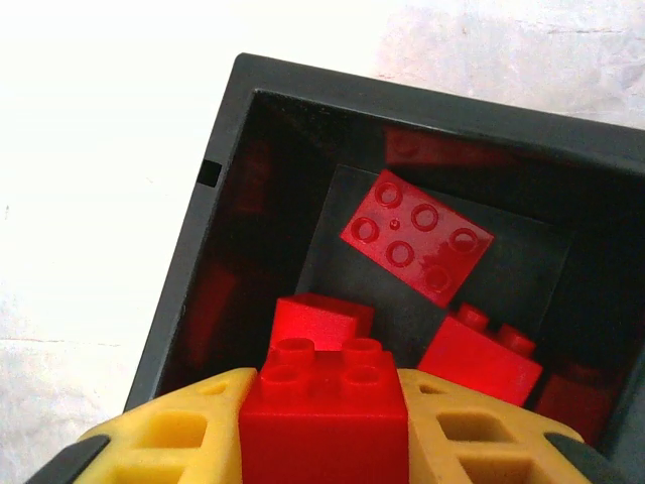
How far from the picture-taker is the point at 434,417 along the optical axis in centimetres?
6.8

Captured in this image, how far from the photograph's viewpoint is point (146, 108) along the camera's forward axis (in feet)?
0.714

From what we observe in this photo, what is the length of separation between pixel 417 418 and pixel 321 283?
0.109 metres

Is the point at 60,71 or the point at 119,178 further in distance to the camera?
the point at 60,71

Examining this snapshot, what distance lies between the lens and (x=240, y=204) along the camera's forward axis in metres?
0.117

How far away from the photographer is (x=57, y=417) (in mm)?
230

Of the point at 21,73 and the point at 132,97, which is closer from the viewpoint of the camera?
the point at 132,97

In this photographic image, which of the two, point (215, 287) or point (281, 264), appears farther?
point (281, 264)

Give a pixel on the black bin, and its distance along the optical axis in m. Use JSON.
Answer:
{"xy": [191, 252], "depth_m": 0.109}

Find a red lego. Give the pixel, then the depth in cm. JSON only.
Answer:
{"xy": [323, 434], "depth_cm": 6.6}

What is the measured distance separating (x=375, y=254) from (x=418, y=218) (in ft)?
0.067

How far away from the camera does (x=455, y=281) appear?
136 millimetres

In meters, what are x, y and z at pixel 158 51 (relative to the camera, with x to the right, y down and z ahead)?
(-0.088, -0.105, 0.216)

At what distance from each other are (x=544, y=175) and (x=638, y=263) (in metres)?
0.031

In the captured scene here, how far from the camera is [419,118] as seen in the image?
0.091 meters

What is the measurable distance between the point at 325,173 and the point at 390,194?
0.111 ft

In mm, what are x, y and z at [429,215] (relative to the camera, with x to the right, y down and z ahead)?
(40, -10, 141)

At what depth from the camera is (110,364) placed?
21.8 centimetres

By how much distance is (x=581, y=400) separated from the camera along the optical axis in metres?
0.100
